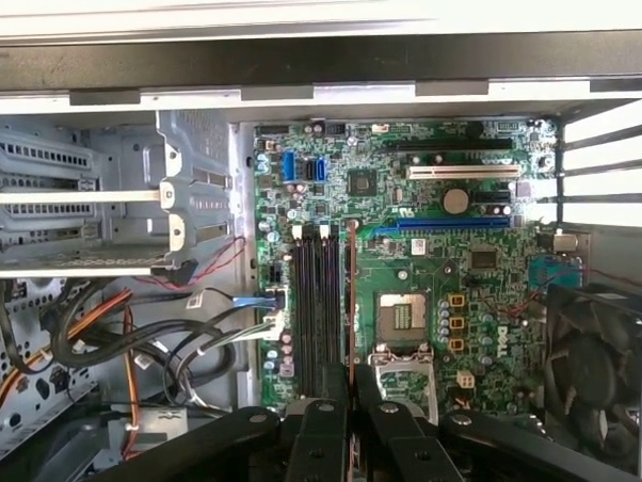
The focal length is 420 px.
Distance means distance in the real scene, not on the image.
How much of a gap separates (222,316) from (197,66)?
0.615ft

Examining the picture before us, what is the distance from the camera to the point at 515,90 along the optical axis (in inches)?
7.30

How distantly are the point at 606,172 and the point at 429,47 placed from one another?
7.42 inches

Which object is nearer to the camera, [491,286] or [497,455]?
[497,455]

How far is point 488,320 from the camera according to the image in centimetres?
34.4

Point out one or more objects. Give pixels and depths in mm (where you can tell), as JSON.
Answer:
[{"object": "processor socket", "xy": [403, 309], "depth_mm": 349}, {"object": "fan", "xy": [593, 359], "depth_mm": 249}, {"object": "ram", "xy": [350, 296]}]

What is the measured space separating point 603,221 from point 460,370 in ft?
0.518

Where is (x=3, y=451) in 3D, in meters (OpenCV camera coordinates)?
(-0.196, 0.130, 0.255)

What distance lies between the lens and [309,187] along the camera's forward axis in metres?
0.340

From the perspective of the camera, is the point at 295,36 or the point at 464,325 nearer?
the point at 295,36

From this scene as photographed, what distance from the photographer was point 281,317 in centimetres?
34.0

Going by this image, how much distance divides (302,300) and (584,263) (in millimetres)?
215

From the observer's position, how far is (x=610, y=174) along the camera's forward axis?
28.4cm

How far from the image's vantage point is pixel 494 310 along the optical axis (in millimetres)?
350

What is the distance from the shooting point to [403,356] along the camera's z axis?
34.7 cm

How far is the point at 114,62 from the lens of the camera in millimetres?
180

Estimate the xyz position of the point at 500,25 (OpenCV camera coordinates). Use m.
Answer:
(0.075, -0.091, 0.177)

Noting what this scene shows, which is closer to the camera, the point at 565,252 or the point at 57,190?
the point at 57,190
